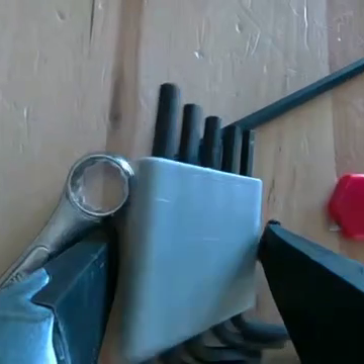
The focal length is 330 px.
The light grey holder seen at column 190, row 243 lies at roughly 3.5 inches from the camera.
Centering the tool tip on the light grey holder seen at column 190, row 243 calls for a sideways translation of 0.1 inches to the left.
